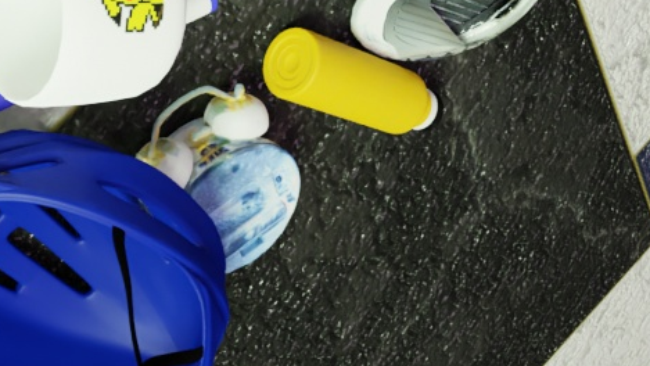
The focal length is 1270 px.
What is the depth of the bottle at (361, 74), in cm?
79.6
